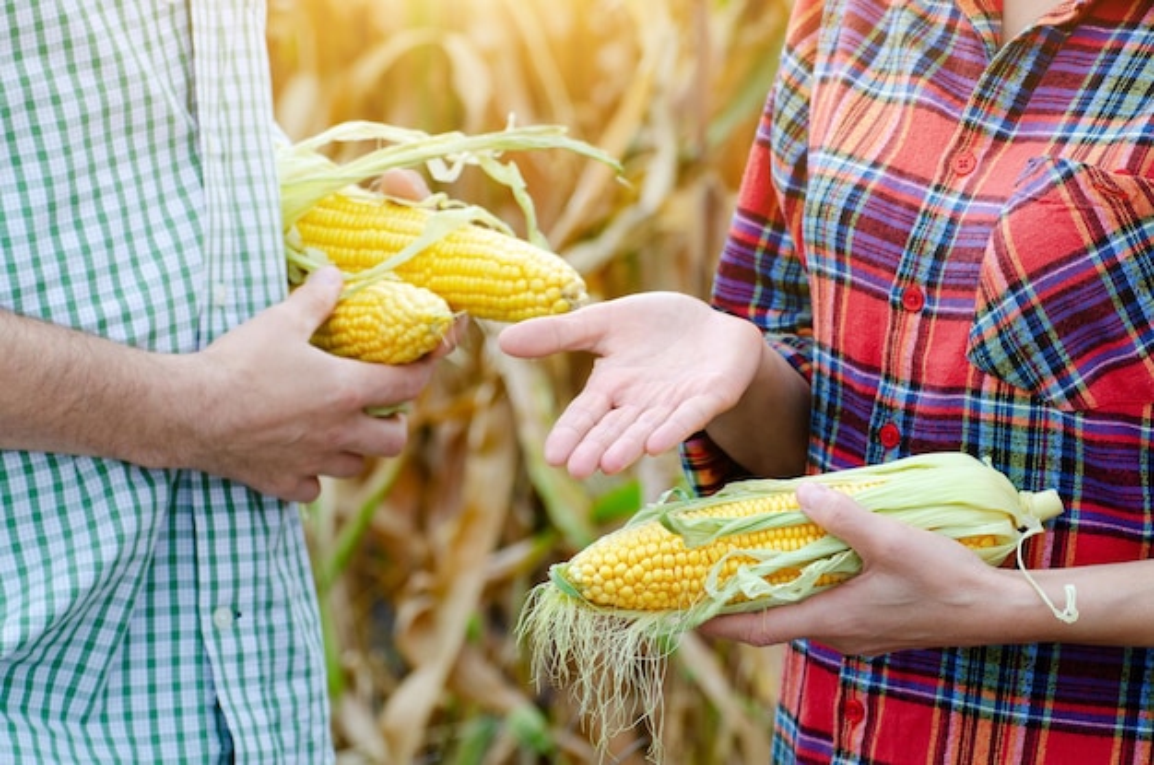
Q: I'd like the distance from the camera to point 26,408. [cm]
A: Maybe 99.4 centimeters.
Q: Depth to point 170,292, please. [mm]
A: It's roughly 1051 millimeters from the lens.
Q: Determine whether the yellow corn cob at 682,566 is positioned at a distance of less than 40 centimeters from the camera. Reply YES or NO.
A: NO
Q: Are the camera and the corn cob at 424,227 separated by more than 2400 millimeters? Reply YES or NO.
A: NO
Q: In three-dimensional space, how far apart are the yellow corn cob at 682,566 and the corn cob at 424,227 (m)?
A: 0.251 meters
